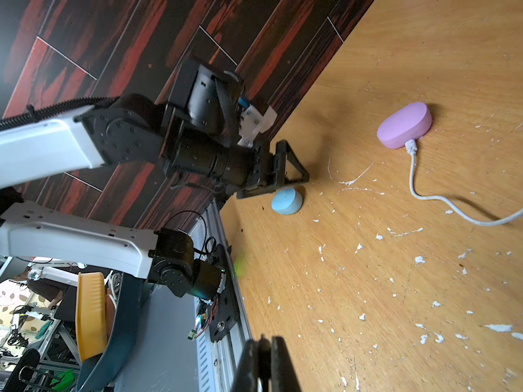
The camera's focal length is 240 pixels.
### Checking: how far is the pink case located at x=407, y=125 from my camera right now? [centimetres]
29.2

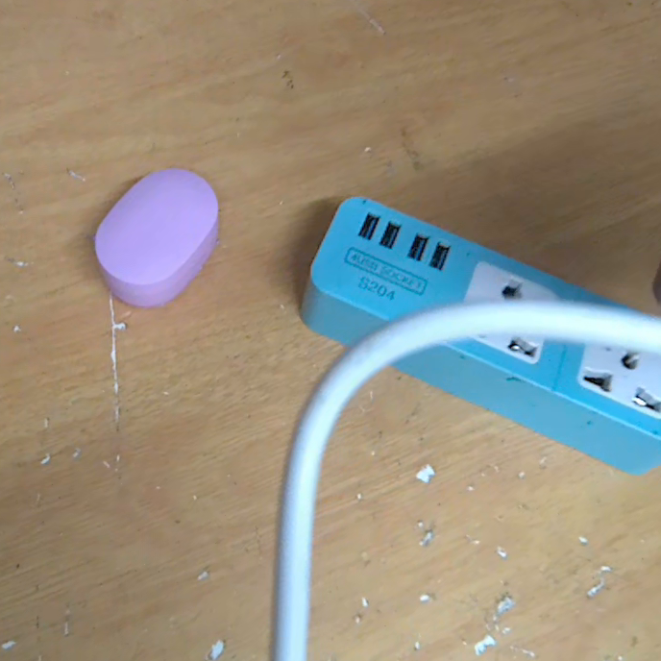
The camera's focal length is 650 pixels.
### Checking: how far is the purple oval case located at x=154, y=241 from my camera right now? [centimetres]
26.7

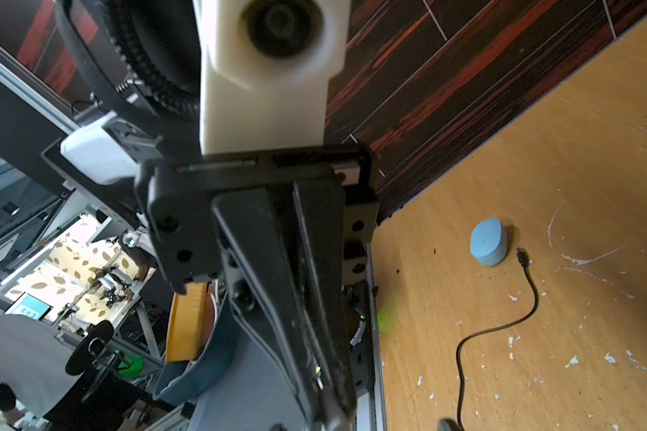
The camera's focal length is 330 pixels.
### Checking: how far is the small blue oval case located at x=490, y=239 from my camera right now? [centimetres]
40.1

